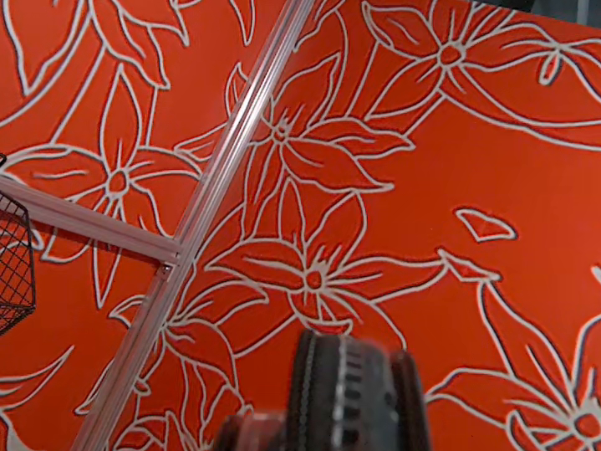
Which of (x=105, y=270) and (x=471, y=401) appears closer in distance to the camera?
(x=471, y=401)

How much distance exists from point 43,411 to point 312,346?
0.895 meters

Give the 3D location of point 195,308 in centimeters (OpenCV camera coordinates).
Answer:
(-17.4, 12.7, 95.1)

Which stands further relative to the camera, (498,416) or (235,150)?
(235,150)

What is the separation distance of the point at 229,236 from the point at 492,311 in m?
0.439

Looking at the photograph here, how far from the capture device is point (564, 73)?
31.15 inches

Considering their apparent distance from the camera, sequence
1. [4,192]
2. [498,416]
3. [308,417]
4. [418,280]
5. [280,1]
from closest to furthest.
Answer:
1. [308,417]
2. [4,192]
3. [498,416]
4. [418,280]
5. [280,1]

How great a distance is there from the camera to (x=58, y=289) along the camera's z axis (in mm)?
800

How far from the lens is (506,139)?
804 millimetres

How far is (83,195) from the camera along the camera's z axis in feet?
2.527

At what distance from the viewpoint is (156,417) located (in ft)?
3.066

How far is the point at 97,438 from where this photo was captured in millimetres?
950

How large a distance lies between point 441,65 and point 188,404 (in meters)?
0.644

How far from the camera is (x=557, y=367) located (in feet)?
2.342

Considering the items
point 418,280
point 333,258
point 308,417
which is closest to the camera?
point 308,417

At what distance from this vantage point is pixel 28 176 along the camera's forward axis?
27.22 inches

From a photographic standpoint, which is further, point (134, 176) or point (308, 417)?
point (134, 176)

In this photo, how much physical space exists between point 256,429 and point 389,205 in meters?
0.791

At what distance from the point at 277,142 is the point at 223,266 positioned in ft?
0.712

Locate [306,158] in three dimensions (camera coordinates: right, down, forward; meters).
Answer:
(0.012, -0.107, 0.934)

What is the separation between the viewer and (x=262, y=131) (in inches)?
38.61

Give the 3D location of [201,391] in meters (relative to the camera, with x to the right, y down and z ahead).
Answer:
(-0.156, 0.244, 0.913)

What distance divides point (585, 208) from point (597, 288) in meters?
0.099
